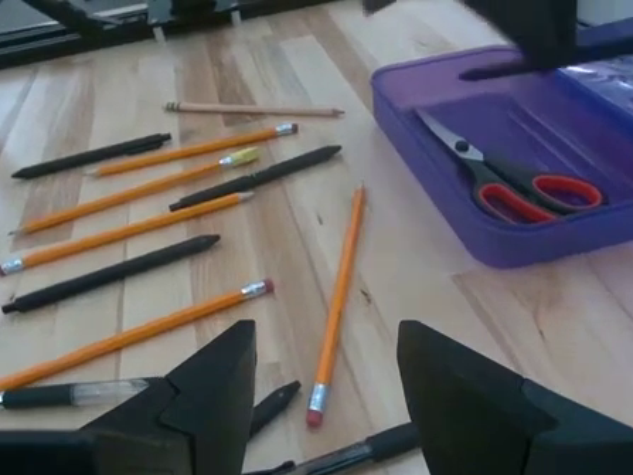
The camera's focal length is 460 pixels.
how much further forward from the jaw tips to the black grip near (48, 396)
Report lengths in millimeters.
100 millimeters

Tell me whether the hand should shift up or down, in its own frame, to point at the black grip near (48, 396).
down

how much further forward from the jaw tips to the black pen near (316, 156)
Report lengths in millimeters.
276 millimeters

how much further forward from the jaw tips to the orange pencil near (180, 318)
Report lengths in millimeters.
143 millimeters

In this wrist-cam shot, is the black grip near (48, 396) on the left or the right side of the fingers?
left

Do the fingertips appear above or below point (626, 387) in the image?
above

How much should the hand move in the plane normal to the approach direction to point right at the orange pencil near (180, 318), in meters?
left 0.072 meters, down 0.071 meters

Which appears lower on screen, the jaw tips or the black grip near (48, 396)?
the black grip near (48, 396)

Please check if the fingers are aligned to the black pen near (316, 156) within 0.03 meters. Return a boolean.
true

